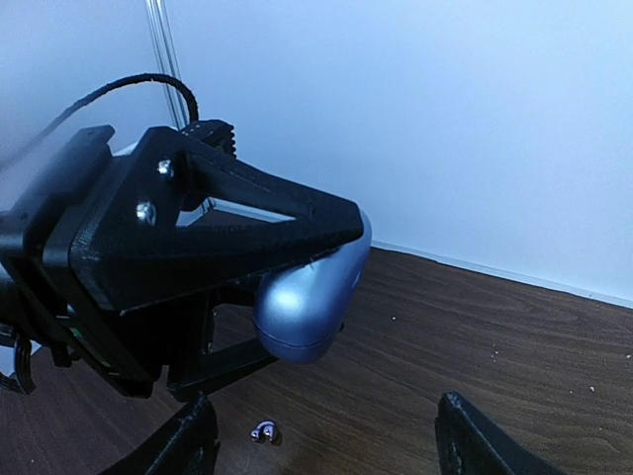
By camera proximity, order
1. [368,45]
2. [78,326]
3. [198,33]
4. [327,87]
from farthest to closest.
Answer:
[198,33] → [327,87] → [368,45] → [78,326]

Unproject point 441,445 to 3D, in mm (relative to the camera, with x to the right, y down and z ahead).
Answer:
(36, 63, 82)

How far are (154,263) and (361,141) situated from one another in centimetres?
46.8

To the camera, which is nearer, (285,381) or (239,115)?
(285,381)

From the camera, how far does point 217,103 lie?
617 mm

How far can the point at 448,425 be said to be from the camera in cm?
8.0

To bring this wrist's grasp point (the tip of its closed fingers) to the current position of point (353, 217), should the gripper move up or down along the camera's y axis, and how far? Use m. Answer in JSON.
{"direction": "up", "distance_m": 0.060}

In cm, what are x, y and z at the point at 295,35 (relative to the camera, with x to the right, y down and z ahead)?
(-4.0, -31.1, 45.8)

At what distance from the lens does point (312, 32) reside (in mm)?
443

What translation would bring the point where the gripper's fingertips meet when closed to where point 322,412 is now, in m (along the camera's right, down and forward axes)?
(0.000, 0.138, 0.240)

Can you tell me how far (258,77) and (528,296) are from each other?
560mm

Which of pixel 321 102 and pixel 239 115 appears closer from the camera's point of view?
pixel 321 102

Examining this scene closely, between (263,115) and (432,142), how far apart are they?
0.304m

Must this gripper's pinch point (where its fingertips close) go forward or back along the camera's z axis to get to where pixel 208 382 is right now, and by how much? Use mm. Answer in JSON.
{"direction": "forward", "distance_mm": 27}

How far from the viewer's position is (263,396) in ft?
1.167

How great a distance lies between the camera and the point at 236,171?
4.19 inches

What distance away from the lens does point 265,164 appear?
0.637 m

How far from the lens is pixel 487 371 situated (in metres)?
0.338

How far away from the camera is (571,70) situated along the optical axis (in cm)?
29.2

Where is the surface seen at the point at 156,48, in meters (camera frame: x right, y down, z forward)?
(-0.349, -0.396, 0.578)

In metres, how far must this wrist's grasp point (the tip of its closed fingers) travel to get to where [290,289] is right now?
0.041

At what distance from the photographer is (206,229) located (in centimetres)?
8.4

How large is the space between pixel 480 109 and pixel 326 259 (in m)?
0.389

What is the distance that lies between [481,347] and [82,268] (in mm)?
417

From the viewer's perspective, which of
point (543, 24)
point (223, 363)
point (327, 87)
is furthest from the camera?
point (327, 87)

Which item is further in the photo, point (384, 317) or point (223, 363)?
point (384, 317)

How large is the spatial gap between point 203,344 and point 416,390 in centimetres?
29.0
